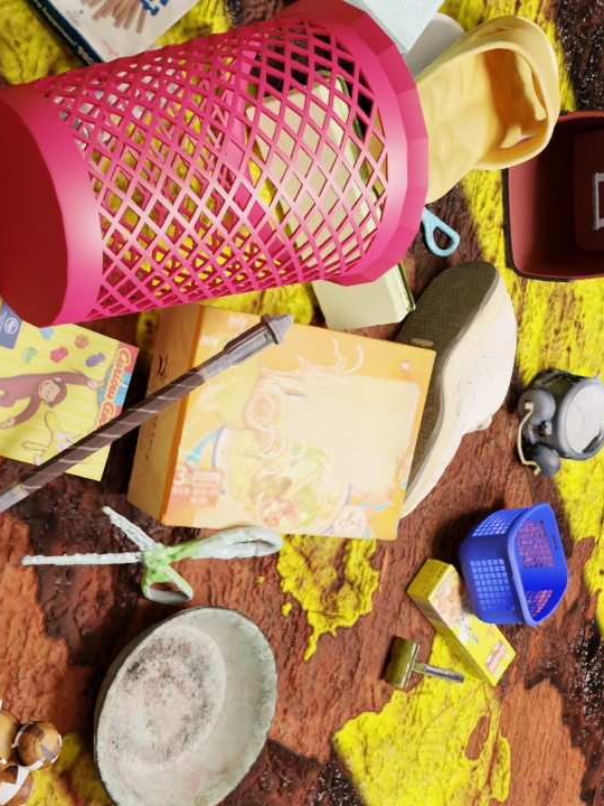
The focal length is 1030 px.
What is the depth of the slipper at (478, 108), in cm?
78.4
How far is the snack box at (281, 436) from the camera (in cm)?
72.6
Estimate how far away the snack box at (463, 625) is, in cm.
94.9
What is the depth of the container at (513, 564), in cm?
93.5
